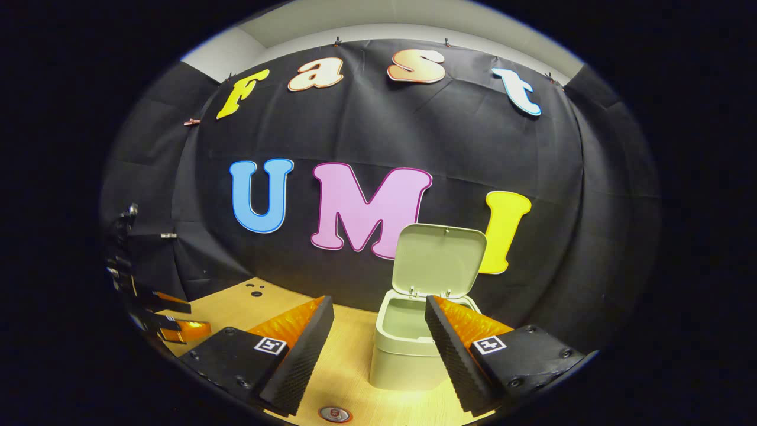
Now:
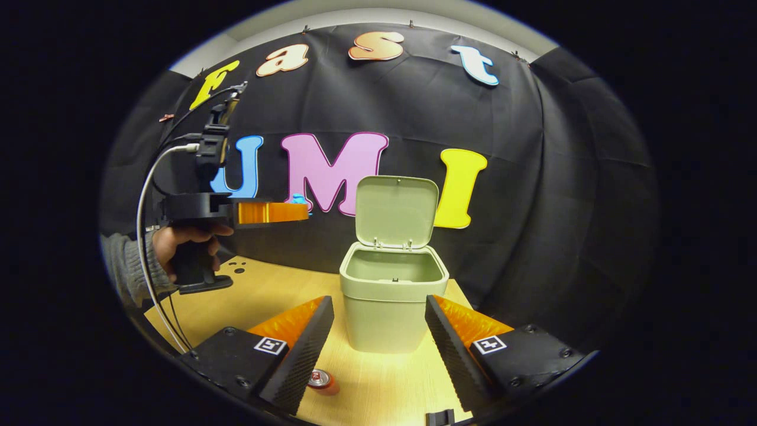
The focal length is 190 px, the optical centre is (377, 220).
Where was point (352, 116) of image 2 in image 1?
[392, 147]
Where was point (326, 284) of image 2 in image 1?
[349, 318]
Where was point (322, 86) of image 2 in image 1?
[359, 108]
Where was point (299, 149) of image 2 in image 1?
[333, 181]
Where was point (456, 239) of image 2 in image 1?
[491, 283]
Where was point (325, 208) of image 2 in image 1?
[357, 247]
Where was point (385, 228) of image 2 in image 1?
[424, 277]
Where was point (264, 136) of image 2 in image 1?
[295, 160]
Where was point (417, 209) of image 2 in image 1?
[462, 261]
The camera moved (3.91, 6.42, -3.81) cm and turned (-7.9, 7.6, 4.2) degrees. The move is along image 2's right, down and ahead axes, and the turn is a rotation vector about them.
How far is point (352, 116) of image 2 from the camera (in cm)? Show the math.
Same point in image 1: (392, 147)
Lens distortion: too large to triangulate
Estimated depth: about 50.1 cm
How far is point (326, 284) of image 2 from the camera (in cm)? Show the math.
Same point in image 1: (349, 318)
Lens distortion: too large to triangulate
Estimated depth: about 68.4 cm
